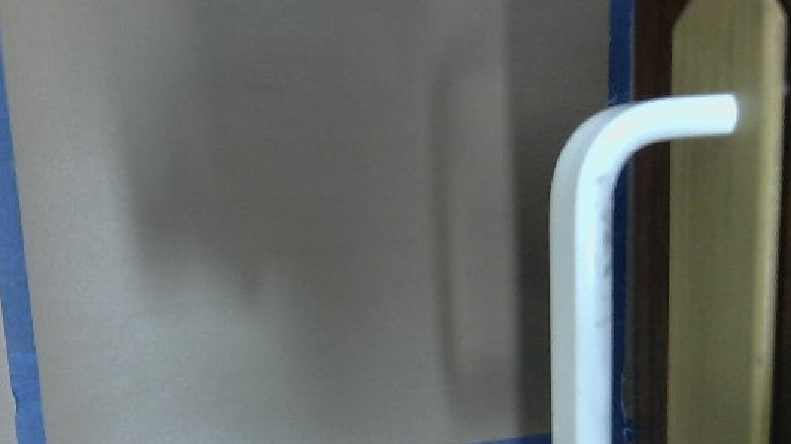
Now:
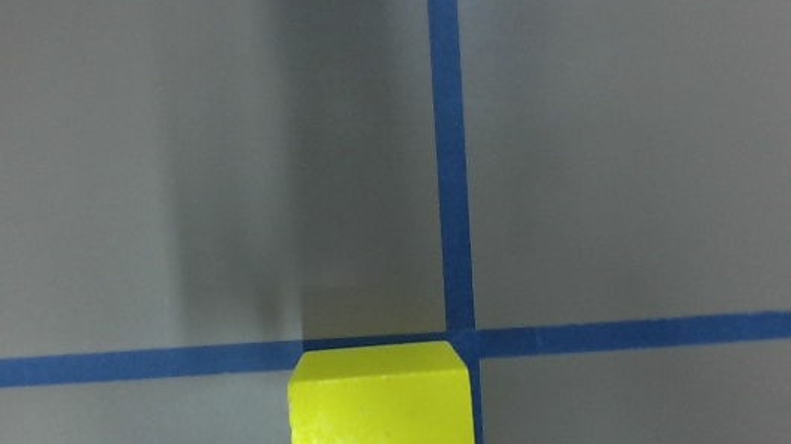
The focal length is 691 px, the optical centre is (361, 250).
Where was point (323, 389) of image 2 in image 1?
out of view
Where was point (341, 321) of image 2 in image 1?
out of view
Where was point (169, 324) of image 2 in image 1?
out of view
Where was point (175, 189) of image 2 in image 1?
out of view
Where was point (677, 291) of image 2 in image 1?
out of view
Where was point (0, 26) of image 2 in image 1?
out of view
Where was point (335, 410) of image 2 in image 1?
out of view
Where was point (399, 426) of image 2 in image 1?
out of view
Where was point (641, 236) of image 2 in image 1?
out of view
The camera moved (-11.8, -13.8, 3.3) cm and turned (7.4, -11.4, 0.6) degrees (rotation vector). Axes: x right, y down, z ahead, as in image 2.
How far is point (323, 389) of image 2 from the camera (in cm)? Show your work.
In image 1: out of view, so can't triangulate
Depth ≈ 18.6 cm
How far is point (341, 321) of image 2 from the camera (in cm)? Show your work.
In image 1: out of view, so can't triangulate
Depth ≈ 23.4 cm
